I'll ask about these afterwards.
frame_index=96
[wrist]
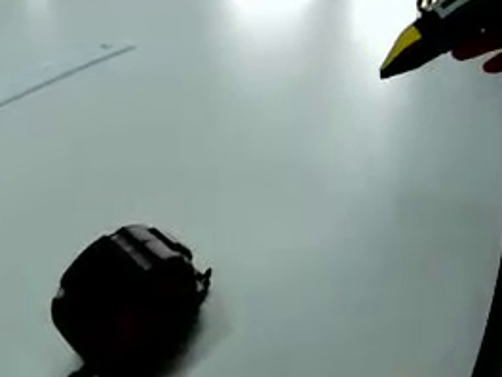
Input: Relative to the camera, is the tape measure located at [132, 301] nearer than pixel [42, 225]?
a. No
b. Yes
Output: b. Yes
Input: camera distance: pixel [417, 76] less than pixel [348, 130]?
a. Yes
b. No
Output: b. No
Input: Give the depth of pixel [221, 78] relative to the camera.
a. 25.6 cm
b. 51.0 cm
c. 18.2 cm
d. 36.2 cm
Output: b. 51.0 cm
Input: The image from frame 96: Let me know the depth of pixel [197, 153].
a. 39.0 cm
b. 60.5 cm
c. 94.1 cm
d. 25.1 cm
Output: a. 39.0 cm
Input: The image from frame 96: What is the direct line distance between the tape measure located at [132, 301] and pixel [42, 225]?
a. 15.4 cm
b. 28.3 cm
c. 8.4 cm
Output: a. 15.4 cm
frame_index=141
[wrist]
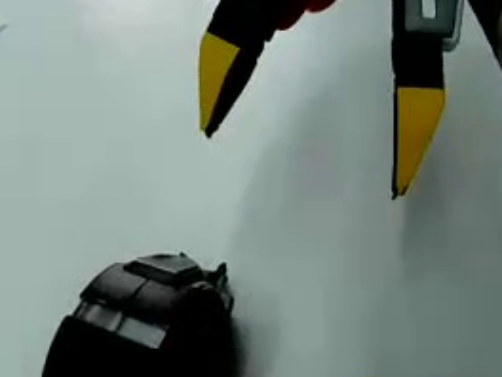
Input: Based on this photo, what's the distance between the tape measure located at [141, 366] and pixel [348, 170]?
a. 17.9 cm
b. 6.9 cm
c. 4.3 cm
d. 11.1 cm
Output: a. 17.9 cm
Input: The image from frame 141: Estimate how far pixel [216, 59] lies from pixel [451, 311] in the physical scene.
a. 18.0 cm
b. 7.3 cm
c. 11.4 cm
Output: a. 18.0 cm
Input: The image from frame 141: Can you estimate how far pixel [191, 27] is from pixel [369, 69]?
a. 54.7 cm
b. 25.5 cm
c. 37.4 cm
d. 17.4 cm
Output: d. 17.4 cm
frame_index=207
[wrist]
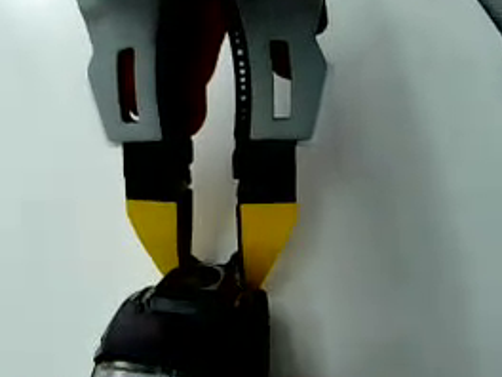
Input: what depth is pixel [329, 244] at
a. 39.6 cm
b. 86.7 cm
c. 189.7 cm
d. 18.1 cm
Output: d. 18.1 cm
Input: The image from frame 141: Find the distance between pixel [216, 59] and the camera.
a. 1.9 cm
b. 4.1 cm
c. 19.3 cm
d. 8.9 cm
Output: c. 19.3 cm
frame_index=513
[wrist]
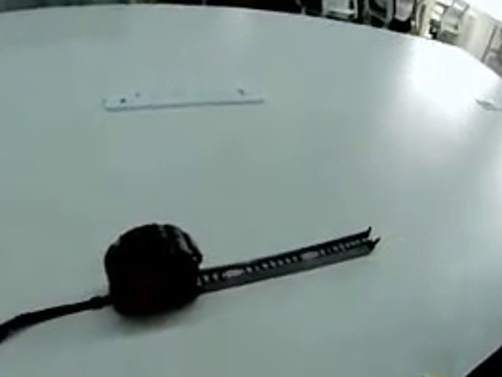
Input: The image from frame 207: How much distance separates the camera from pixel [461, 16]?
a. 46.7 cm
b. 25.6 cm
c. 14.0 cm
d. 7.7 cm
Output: b. 25.6 cm
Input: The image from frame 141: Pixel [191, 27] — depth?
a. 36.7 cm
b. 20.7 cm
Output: a. 36.7 cm
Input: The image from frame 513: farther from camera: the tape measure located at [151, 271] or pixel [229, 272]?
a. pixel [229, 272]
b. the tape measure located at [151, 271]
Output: a. pixel [229, 272]
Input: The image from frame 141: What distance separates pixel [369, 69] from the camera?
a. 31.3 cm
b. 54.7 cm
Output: a. 31.3 cm
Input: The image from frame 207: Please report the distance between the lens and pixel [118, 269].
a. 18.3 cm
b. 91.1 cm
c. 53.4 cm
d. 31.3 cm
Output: a. 18.3 cm
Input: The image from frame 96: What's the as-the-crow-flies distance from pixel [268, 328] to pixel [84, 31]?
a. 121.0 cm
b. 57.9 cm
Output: b. 57.9 cm
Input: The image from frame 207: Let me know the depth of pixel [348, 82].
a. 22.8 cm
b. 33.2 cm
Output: a. 22.8 cm
